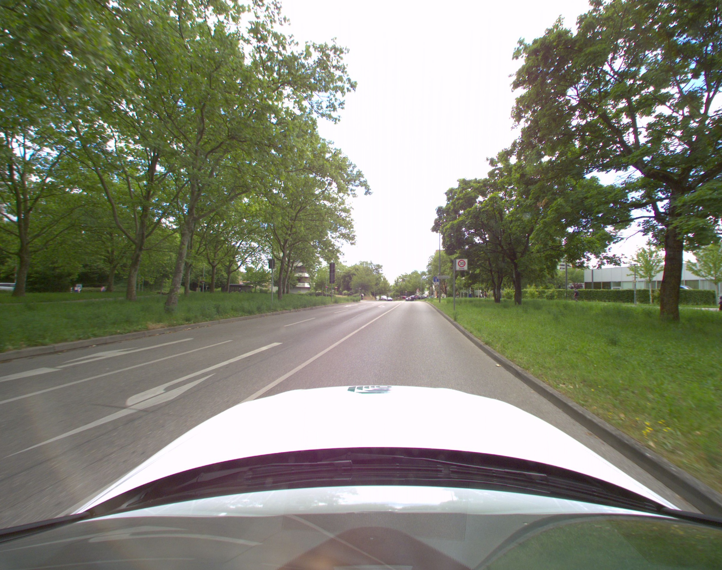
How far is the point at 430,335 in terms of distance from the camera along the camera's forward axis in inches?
331

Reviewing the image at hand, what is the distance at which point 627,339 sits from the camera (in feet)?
20.2

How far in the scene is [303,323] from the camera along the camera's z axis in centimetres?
1125

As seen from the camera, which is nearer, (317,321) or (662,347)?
(662,347)

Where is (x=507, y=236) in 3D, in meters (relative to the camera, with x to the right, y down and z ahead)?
(9.80, -3.20, 18.77)

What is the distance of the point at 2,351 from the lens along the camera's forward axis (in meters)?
5.60

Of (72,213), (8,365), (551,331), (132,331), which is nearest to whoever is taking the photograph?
(8,365)

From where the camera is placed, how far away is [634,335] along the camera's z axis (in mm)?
6326

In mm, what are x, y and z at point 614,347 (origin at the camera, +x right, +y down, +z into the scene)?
(5207, 1321, 5669)

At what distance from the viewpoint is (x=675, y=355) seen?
4.99m

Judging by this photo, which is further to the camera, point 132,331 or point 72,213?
point 72,213

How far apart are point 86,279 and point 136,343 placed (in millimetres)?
62399

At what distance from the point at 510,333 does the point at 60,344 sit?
446 inches

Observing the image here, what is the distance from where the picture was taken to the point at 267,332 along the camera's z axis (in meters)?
9.23

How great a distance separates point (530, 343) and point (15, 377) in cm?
978

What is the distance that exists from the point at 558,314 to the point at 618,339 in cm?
645

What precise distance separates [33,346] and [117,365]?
2.73 meters

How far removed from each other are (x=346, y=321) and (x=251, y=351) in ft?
19.9

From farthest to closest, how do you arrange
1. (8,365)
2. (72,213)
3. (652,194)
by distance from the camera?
1. (72,213)
2. (652,194)
3. (8,365)

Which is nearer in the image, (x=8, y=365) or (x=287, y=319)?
(x=8, y=365)

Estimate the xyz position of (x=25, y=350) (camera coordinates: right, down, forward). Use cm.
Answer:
(-732, 142, 582)

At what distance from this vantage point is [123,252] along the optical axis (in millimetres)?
32707

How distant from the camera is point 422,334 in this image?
8529mm
